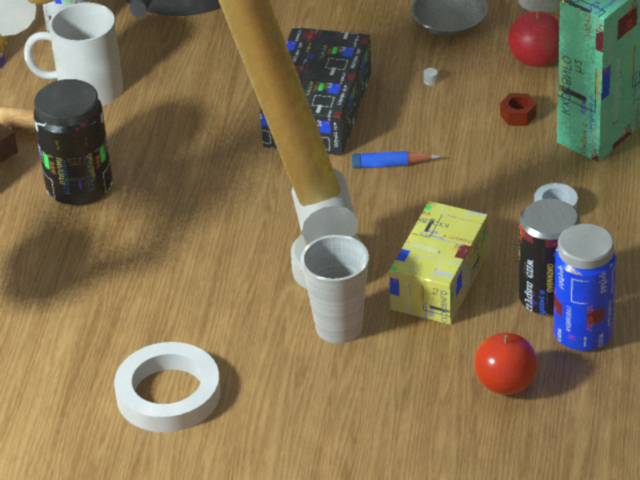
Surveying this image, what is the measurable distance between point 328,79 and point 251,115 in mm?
116

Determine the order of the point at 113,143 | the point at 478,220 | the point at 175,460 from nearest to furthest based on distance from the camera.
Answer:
the point at 175,460 < the point at 478,220 < the point at 113,143

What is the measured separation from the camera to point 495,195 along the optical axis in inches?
108.41

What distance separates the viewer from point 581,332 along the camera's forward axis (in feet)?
8.297

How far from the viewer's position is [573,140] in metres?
2.797

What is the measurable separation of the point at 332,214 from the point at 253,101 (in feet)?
1.249

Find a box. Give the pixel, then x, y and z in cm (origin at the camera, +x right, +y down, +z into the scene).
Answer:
(329, 81), at (1.1, -19.2, 283.2)

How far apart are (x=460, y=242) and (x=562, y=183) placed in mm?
216

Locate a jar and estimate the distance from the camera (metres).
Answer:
(72,142), 2.706 metres

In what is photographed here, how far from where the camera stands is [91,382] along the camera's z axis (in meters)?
2.556

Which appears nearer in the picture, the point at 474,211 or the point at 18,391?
the point at 18,391

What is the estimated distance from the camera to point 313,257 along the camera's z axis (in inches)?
100.73

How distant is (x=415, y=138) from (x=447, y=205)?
206mm

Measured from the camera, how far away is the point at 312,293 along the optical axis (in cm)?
253.8

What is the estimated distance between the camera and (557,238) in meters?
2.517

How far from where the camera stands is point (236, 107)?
9.518 ft

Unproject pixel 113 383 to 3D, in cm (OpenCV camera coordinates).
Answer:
(-22.5, 15.7, 255.4)

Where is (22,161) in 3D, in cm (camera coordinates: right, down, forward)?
(-36.1, -9.5, 284.4)

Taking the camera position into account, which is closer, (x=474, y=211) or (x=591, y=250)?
(x=591, y=250)
